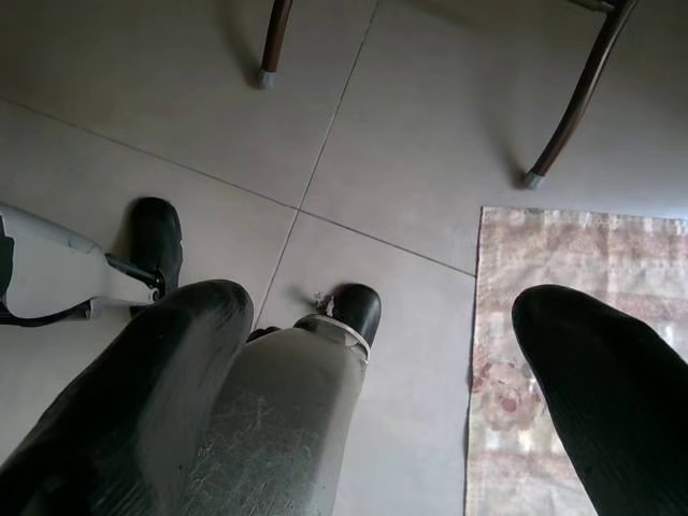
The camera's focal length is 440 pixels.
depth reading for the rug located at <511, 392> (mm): 655
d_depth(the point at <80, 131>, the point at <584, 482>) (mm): 565
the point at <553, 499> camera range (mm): 653
